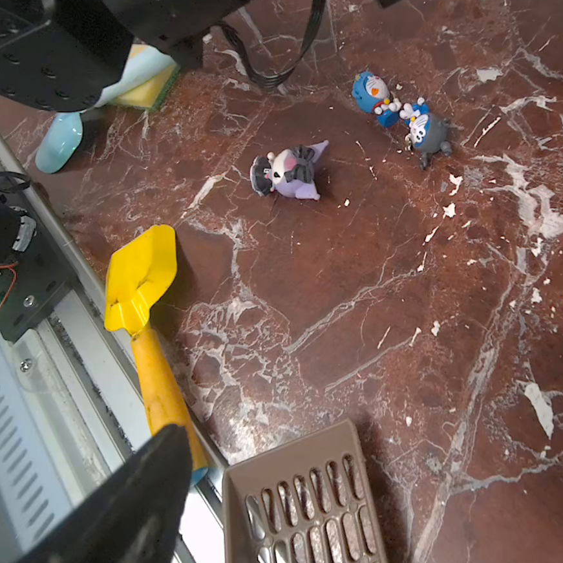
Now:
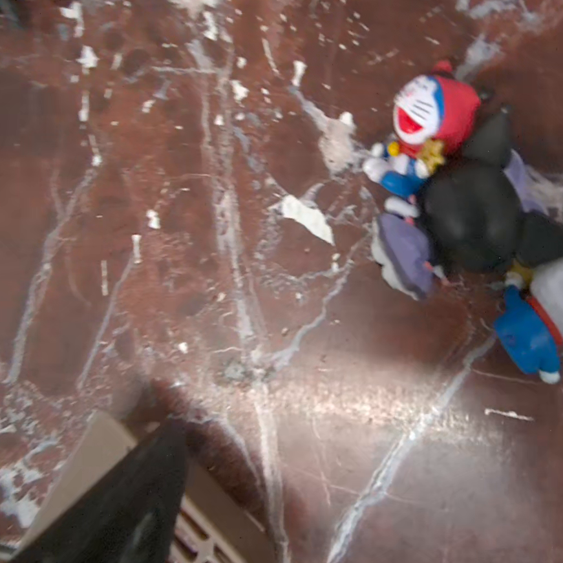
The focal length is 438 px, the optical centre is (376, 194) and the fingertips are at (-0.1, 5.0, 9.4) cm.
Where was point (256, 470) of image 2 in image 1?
[410, 544]
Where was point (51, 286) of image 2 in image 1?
[347, 316]
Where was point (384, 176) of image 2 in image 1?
out of view
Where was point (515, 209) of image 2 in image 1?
out of view
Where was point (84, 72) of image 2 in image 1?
[443, 216]
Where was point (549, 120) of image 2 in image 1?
out of view
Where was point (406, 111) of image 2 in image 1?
out of view
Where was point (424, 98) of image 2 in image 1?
out of view
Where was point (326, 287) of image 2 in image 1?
[529, 462]
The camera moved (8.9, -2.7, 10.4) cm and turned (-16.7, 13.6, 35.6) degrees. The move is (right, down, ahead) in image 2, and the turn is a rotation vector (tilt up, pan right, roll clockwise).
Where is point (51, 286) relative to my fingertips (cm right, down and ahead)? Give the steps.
Same point in image 1: (347, 316)
Lens distortion: small
Without the rotation = (347, 316) rotated by (16.7, -13.6, -35.6) degrees = (287, 220)
Parallax in x = 287 - 51 = 236 px
Pixels from centre = 287 - 376 = -89 px
Depth = (focal length * move right - pixels from centre * move ahead) / parallax = (438 * 8.9 - (-89) * 10.4) / 236 = (3898.2 - (-925.6)) / 236 = 4823.8 / 236 = 20.4 cm
Right of the camera: about -15.1 cm
Down from the camera: about 4.0 cm
Offset = (right, down, depth) - fingertips = (-15.1, 4.0, 20.4) - (-0.1, 5.0, 9.4) = (-15.0, -1.0, 11.0) cm
Would closing now pinch that exact spot? no
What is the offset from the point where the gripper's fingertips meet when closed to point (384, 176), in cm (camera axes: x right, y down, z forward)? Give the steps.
Same point in image 1: out of view, so can't triangulate
Depth by eye: about 15.9 cm
Right of the camera = (x - centre x) * depth / focal length = (384 - 376) * 15.9 / 438 = 0.3 cm
Down from the camera = (y - centre y) * depth / focal length = (176 - 194) * 15.9 / 438 = -0.7 cm
Offset = (right, down, depth) - fingertips = (0.3, -0.7, 15.9) - (-0.1, 5.0, 9.4) = (0.4, -5.7, 6.5) cm
Would closing now pinch that exact spot? no
